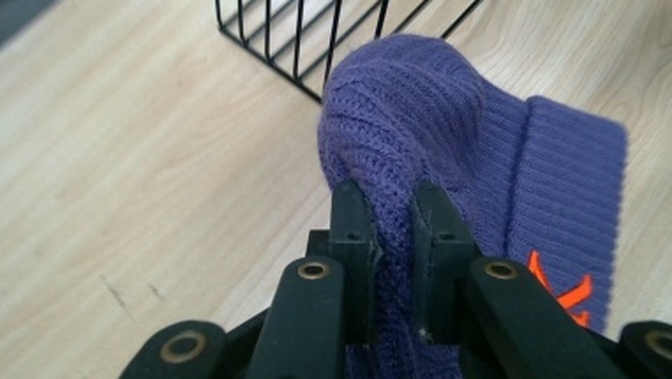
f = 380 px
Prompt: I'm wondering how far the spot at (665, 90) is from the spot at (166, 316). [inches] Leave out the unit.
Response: 13.9

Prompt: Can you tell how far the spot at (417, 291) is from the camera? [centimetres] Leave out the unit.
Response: 8.8

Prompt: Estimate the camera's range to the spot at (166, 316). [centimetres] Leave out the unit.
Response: 24.5

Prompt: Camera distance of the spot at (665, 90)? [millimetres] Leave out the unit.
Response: 241

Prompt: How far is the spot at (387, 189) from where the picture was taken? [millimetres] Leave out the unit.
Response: 101

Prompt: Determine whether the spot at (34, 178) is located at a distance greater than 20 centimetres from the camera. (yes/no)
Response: Yes

